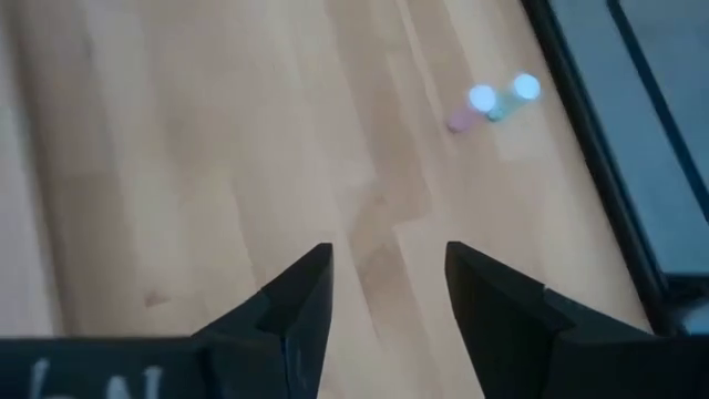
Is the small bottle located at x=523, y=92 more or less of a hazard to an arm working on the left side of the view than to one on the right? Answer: less
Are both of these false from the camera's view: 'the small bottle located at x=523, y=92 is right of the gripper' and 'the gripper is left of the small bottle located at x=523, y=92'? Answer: no
